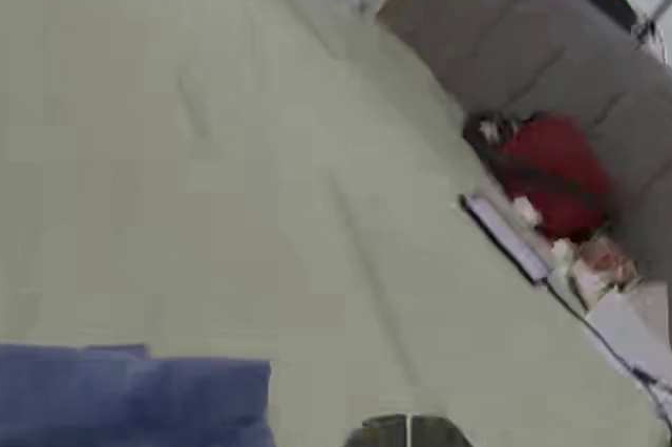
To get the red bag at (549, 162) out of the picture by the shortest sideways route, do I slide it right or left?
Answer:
right
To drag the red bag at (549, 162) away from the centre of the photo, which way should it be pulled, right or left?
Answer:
right
